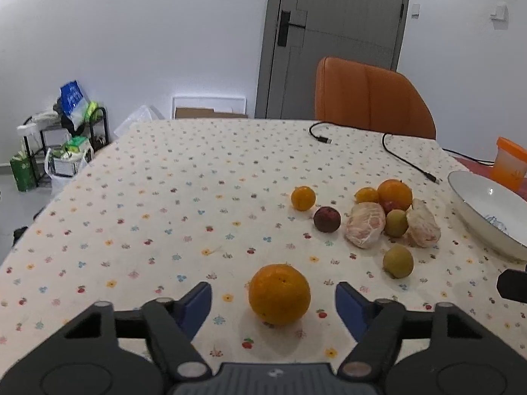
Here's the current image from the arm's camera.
Suppose I mirror this picture across its horizontal axis. Would the yellow-green fruit seen at (397, 260) then appear on the left or right?
Right
If you slide a sheet of paper up over the printed photo from its bottom edge, which of the dark plum or the big orange seen at (278, 295) gets hidden first?
The big orange
If a banner gradually covered the image from the top down, which of the big orange seen at (278, 295) or the dark plum would be hidden first?
The dark plum
Were this image turned on its side clockwise, would the yellow-green fruit seen at (397, 260) be shown below or above the big orange seen at (278, 295)?
Below
Trimming one side off the image so that the cluttered rack seen at (65, 145) stays in, which side goes, the right or left?
Right
If the camera panned right, would the cluttered rack seen at (65, 145)'s distance from the centre of the view grow?
Yes
